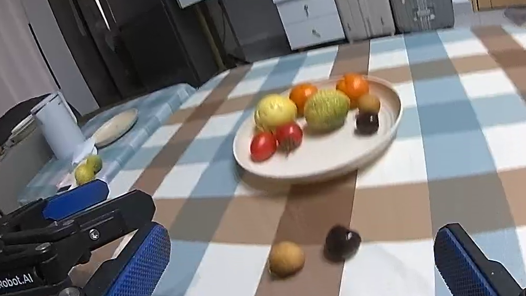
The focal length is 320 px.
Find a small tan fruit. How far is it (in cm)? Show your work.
Location: (286, 259)
Edges: (267, 260), (305, 260)
Size in the image = 305 - 267 = 38 px
Real size ~ 2.7 cm
Distance from the camera = focal length * real size / size in the image = 320 * 2.7 / 38 = 22.7 cm
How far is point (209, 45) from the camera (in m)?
2.263
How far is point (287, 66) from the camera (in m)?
0.619
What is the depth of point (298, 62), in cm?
62.5
